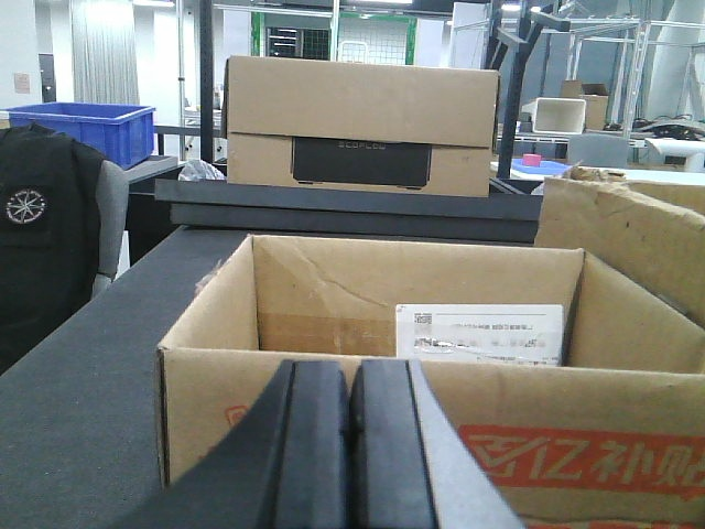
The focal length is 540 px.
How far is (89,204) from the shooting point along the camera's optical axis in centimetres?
113.8

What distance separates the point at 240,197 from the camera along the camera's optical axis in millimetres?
936

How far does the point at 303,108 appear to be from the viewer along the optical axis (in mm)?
949

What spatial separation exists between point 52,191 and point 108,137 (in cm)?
35.5

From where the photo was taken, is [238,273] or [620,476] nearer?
[620,476]

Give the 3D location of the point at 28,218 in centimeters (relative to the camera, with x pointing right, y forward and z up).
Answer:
(-61.4, 108.0, 4.3)

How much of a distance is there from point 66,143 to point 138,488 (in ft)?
3.129

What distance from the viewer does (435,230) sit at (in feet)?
3.231

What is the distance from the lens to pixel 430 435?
8.0cm

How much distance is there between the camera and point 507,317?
349mm

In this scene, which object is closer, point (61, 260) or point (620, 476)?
point (620, 476)

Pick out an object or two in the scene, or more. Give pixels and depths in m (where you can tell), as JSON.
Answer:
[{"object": "blue bin", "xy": [95, 126]}, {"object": "black vest", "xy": [43, 244], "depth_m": 1.091}, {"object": "black panel", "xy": [361, 163], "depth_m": 0.972}, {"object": "open cardboard box", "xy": [220, 408], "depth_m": 0.226}]

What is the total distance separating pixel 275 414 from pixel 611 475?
0.214 metres

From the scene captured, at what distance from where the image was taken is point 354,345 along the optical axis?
392 millimetres

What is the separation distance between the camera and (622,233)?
0.359m

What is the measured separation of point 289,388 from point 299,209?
0.864 meters

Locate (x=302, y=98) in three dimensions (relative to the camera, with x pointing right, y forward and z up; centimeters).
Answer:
(-6.5, 94.5, 24.6)

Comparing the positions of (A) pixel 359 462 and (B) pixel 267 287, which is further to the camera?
(B) pixel 267 287
